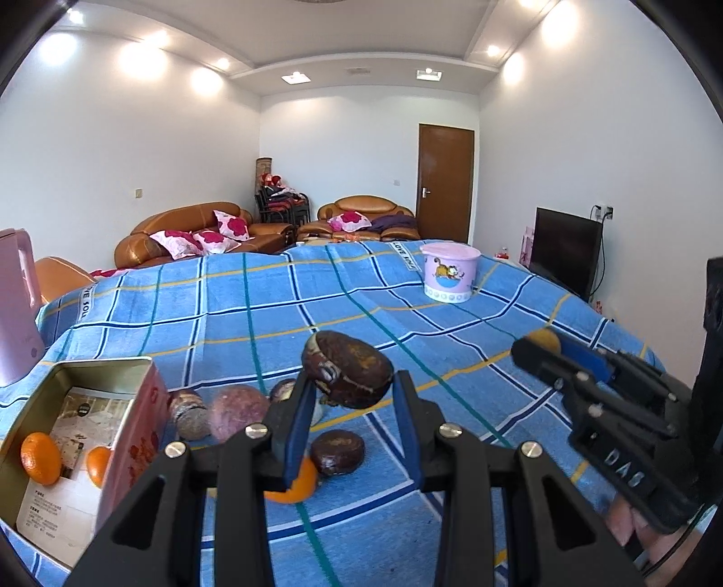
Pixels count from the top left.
**Please report the distance between the lens and the spot at <153, 181>.
a: 404.3 centimetres b: 204.2 centimetres c: 800.8 centimetres**
b

**What's the z-distance of the purple fruit at <237, 413> from the camera?
a: 60.0 centimetres b: 16.0 centimetres c: 31.0 centimetres d: 116.2 centimetres**
b

**Between the dark brown fruit at <347, 368> and the spot at <503, 125>, how much farther out is the latter?
a: 79.3 centimetres b: 138.8 centimetres c: 243.1 centimetres**
c

**I'm trying to tell which is farther from the camera, the spot at <329, 202> or the pink tin box at <131, 434>.
a: the pink tin box at <131, 434> b: the spot at <329, 202>**
b

**How much more remote from the camera is the spot at <491, 121> than the spot at <245, 286>?
a: 132.6 centimetres b: 240.4 centimetres**
b

**How much farther from the camera is the spot at <429, 266> than the spot at <169, 365>?
a: 10.9 centimetres b: 18.6 centimetres**
b

**how far is the purple fruit at <237, 413> from the dark brown fruit at <347, 368> in real life
a: 10.4 centimetres b: 15.0 centimetres c: 21.8 centimetres**
a

